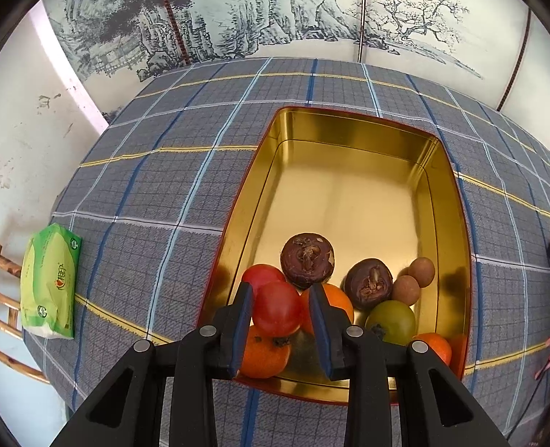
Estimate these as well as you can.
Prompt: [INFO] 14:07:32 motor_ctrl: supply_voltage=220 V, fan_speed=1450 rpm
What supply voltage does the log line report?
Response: 220 V

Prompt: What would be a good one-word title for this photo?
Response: Harvest

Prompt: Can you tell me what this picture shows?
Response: A black two-fingered gripper reaches into a golden container of round, fruit-like objects on a grey plaid cloth, with a green packet off to the left.

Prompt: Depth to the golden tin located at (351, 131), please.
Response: 21.0 cm.

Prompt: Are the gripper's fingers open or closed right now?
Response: Open, with a gap between them

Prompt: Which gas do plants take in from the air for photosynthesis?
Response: Carbon dioxide

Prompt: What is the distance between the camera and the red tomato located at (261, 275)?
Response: 14.3 cm.

